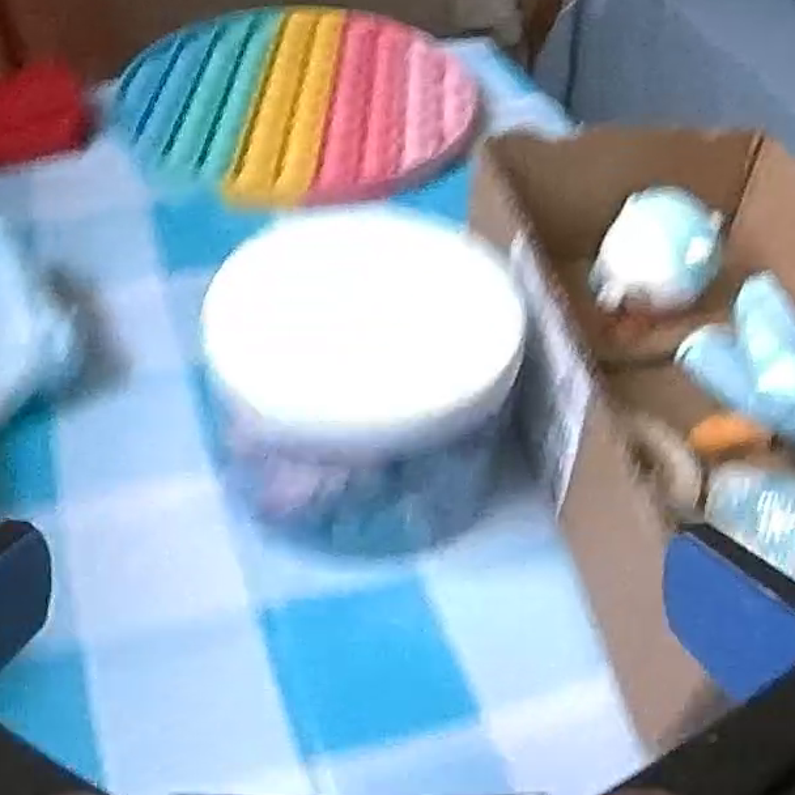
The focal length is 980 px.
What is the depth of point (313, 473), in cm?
28.9
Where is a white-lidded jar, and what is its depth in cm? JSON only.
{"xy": [357, 335], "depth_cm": 29.0}
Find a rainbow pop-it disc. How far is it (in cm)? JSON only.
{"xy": [277, 105], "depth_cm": 51.1}
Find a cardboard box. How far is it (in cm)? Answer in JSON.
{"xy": [553, 211], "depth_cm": 39.3}
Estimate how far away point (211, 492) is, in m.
0.330
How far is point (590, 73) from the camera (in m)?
1.137
